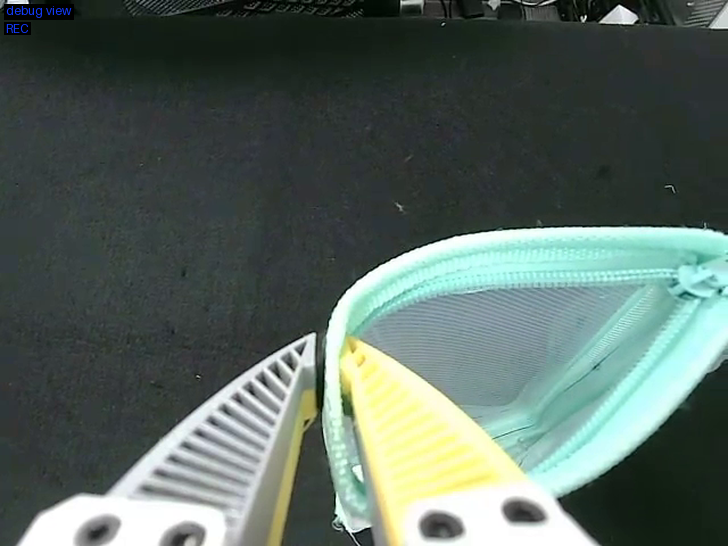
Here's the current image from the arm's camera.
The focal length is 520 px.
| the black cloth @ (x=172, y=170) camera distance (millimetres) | 303 |
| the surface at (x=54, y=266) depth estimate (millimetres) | 290 |
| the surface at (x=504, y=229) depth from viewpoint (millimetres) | 294 |
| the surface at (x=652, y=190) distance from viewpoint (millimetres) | 299 |
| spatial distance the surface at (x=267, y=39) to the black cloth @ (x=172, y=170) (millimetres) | 101 |
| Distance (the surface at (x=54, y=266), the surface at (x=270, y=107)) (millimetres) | 153 |
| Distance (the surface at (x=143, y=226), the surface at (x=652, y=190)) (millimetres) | 292 |
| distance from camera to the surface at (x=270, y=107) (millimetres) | 311 |
